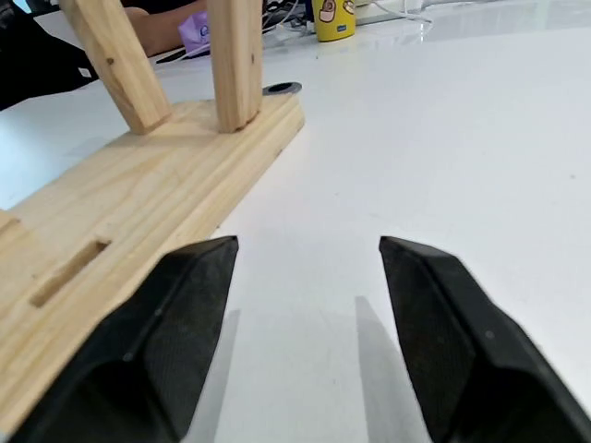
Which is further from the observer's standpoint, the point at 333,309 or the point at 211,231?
the point at 211,231

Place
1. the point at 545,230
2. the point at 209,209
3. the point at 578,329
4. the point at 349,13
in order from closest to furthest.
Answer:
the point at 578,329
the point at 545,230
the point at 209,209
the point at 349,13

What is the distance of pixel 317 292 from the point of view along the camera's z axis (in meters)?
0.123

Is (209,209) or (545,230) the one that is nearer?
(545,230)

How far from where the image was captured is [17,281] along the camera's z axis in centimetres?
12.9

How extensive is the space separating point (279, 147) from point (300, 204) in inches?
2.95

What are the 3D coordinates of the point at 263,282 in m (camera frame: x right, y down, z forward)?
(-0.017, 0.023, 0.133)

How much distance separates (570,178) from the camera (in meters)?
0.141

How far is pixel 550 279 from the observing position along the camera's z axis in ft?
0.345

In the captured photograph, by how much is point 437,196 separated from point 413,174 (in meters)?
0.024

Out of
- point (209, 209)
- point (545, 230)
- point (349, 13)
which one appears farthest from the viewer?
point (349, 13)

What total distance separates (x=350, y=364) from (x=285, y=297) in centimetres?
3.9

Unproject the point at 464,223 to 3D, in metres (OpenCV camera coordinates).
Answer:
(0.078, -0.005, 0.133)

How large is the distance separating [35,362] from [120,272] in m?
0.040

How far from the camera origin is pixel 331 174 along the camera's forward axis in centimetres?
18.9

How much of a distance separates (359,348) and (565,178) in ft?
0.455

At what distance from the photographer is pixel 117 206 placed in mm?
162

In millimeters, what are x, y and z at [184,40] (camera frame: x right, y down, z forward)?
(-263, -446, 641)

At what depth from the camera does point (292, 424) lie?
0.291ft

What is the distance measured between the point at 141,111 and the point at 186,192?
126 mm

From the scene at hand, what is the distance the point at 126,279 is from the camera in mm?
118

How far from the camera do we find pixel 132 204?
0.528 ft

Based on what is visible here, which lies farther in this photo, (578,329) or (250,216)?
(250,216)
